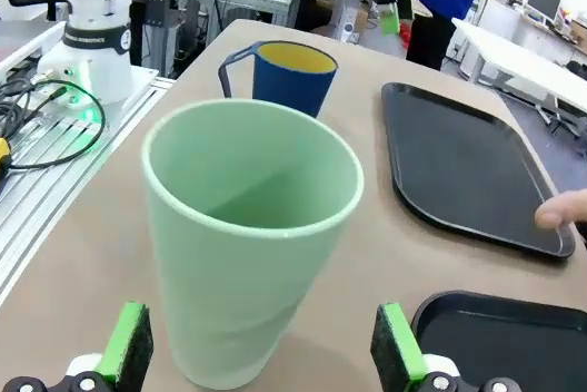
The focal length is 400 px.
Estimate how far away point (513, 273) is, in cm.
35.6
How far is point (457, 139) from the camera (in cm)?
54.3
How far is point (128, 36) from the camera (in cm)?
66.1
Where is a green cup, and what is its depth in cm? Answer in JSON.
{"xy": [245, 244], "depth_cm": 12.5}
